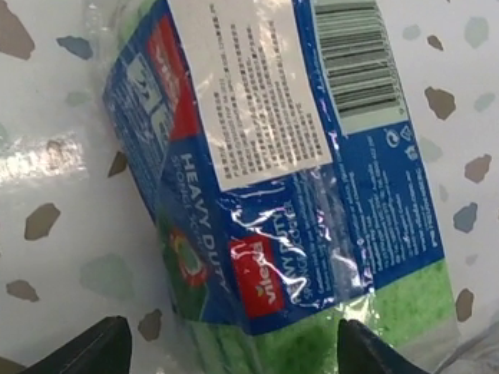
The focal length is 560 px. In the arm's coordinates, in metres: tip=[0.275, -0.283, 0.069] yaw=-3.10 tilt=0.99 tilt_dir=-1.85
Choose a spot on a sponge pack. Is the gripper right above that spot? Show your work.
Sponge pack: pixel (255, 103)
Where the gripper would land: (232, 330)
Offset right in the picture ~ 0.001 m
Offset up in the picture ~ 0.059 m
Picture right, in the arm's axes = (cos(yaw), sin(yaw)) = (cos(-3.10), sin(-3.10)) = (-0.999, -0.042)
Picture up, in the arm's axes = (-sin(yaw), cos(yaw)) = (0.042, -0.999)
Move = offset right * picture right + offset up * picture up = 0.001 * (-0.999, -0.042) + 0.059 * (0.042, -0.999) = (0.001, -0.059) m
Goal = tip + move = (0.275, -0.283) + (0.001, -0.059) = (0.276, -0.342) m
Distance to move = sqrt(0.001**2 + (-0.059)**2) = 0.059 m
Lined up (within 0.02 m)? 0.059 >= 0.02, so no
